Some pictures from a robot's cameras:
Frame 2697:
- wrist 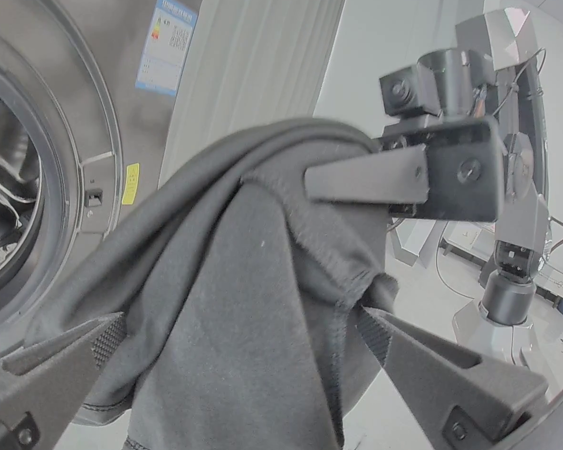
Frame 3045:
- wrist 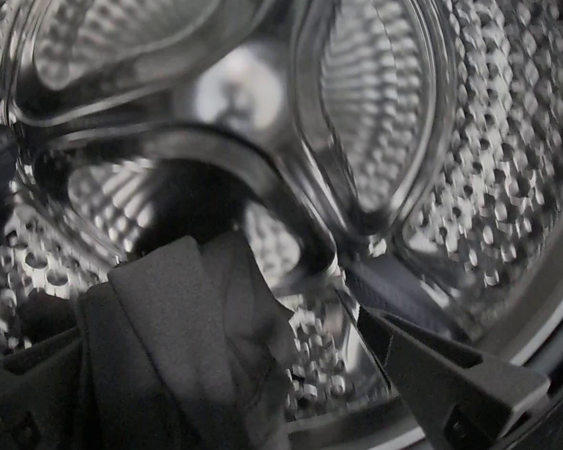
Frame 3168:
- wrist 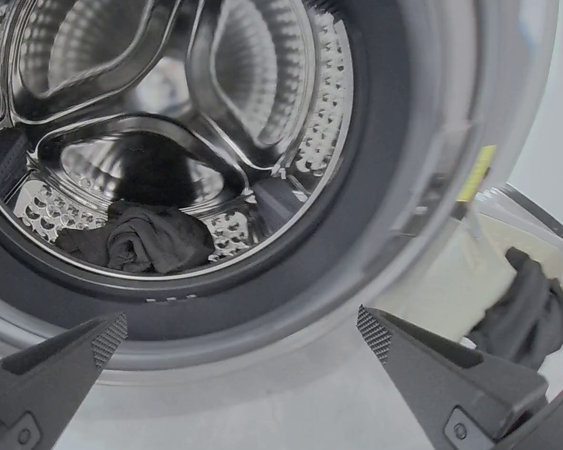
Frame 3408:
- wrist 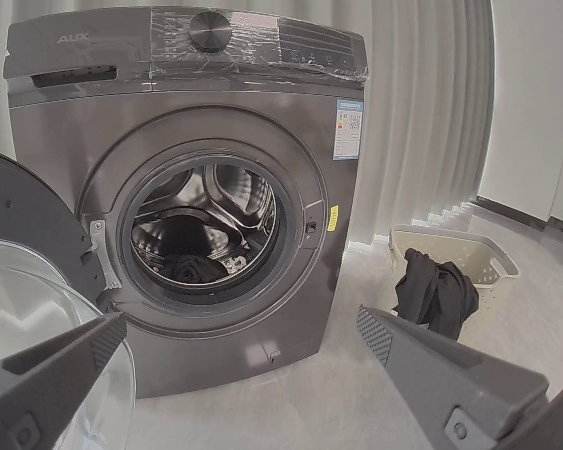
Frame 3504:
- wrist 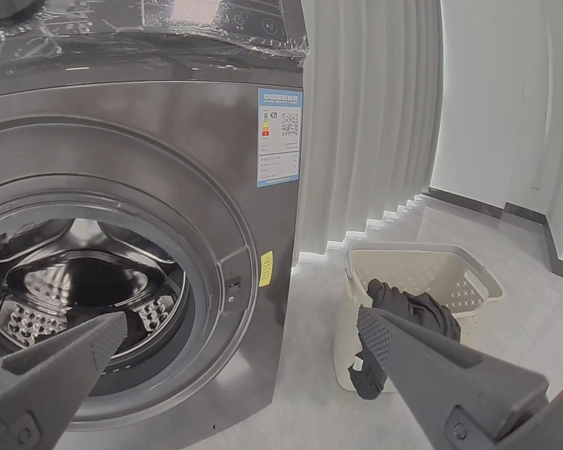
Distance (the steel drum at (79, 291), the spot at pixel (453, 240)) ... 187.2 centimetres
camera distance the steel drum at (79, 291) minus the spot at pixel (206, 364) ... 9.3 centimetres
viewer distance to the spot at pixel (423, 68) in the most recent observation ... 142.7 centimetres
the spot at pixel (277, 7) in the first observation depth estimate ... 99.6 centimetres
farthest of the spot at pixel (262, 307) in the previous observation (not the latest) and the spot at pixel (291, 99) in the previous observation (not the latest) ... the spot at pixel (262, 307) in the previous observation (not the latest)
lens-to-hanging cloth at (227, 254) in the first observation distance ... 7.9 centimetres
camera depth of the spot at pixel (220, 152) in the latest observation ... 23.3 centimetres
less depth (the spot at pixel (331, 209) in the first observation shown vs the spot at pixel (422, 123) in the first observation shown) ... the spot at pixel (331, 209) in the first observation shown
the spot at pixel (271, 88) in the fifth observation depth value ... 24.0 centimetres
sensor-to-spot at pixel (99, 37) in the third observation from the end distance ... 21.6 centimetres
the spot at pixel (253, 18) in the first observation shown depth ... 88.3 centimetres
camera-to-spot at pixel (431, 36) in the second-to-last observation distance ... 102.6 centimetres
